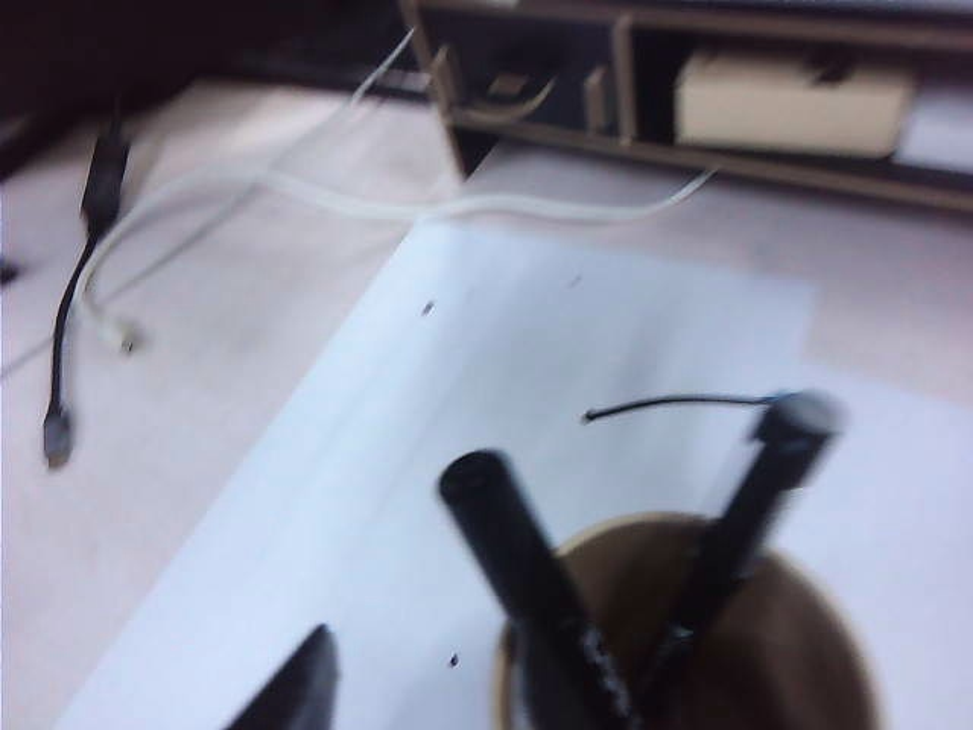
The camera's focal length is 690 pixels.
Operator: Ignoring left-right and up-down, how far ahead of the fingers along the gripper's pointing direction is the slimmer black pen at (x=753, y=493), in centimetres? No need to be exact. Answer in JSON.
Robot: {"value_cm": 4}
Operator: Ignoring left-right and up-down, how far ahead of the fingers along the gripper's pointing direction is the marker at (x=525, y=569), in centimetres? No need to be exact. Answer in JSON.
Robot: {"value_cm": 3}
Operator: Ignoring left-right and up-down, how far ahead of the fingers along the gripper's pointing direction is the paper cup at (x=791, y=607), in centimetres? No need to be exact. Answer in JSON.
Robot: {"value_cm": 4}
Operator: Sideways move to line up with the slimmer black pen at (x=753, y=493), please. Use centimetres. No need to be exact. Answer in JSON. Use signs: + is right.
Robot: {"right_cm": 6}
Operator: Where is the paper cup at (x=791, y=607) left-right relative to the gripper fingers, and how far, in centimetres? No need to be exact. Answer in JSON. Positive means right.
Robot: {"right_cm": 7}
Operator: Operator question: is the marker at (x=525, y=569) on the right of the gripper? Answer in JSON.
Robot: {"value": true}
